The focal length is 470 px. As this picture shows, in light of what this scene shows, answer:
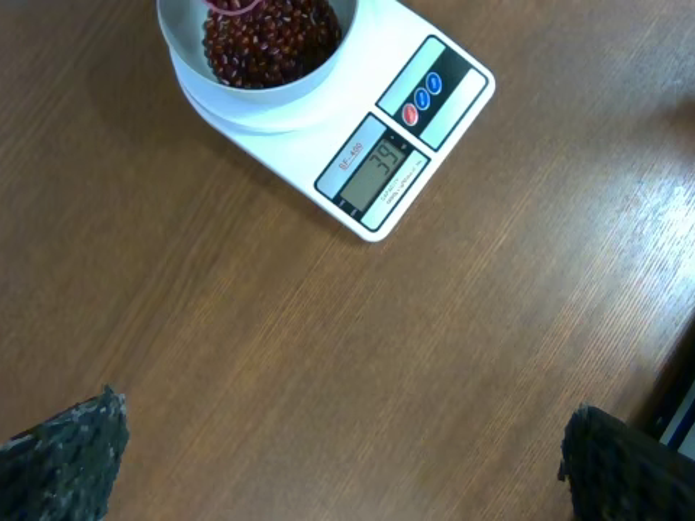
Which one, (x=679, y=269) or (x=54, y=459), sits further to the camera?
(x=679, y=269)

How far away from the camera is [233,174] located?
0.35 m

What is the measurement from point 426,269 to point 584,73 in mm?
195

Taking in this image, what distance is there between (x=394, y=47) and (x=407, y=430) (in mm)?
274

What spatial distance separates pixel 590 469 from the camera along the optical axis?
3.51 inches

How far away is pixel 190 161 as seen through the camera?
357mm

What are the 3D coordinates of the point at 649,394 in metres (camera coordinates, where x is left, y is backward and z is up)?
(-0.215, -0.329, -0.095)

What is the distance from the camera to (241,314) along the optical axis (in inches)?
13.50

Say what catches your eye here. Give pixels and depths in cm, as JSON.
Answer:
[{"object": "blue button", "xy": [422, 94], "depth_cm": 33.7}, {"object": "grey display", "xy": [374, 164], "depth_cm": 33.2}]

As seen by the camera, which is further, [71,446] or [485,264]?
[485,264]

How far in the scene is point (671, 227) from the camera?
0.34m

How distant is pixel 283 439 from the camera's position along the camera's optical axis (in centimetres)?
33.2

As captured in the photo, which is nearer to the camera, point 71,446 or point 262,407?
point 71,446

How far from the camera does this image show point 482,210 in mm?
346

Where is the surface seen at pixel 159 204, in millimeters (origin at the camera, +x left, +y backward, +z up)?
(141, -354, 42)

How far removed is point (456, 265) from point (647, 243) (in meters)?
0.14

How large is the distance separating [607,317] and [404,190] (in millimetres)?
173

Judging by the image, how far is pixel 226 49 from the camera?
31.5cm
